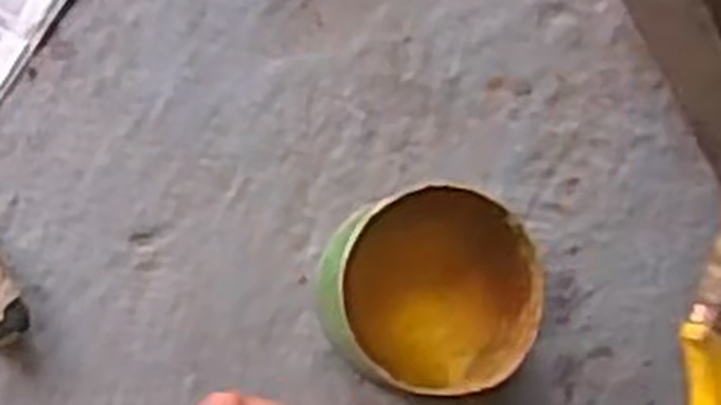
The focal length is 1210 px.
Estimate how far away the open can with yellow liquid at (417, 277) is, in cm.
60.6
